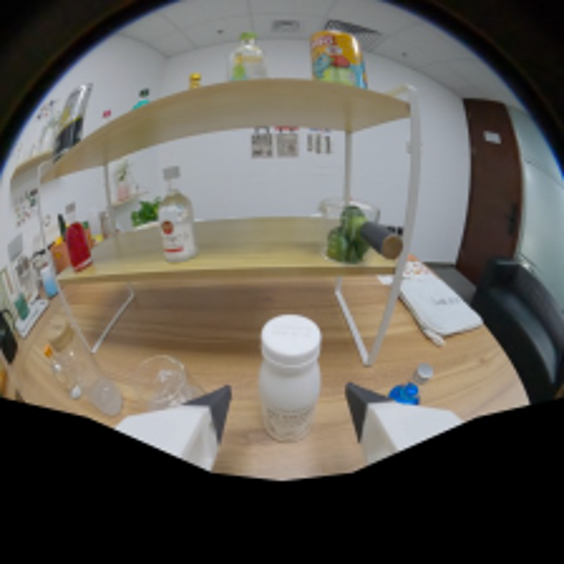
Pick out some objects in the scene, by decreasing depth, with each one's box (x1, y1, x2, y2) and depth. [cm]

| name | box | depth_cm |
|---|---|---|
| green potted plant | [131, 196, 161, 229] | 121.0 |
| wooden two-tier shelf | [40, 78, 413, 287] | 25.2 |
| clear glass cup | [133, 355, 204, 410] | 21.1 |
| clear glass cup | [320, 196, 380, 264] | 19.5 |
| clear glass bottle | [159, 166, 199, 262] | 18.6 |
| clear glass bottle | [388, 363, 433, 405] | 17.9 |
| blue plastic object | [388, 383, 420, 405] | 17.6 |
| white plastic bottle | [259, 315, 322, 441] | 13.2 |

